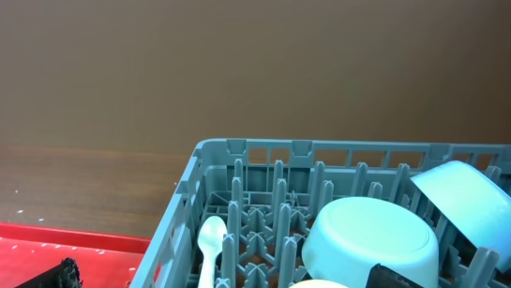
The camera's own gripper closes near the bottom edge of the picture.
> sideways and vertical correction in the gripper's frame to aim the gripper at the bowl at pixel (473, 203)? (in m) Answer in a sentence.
It's 0.227 metres to the right and 0.071 metres down in the gripper's frame.
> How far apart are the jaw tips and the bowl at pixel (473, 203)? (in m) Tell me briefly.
About 0.290 metres.
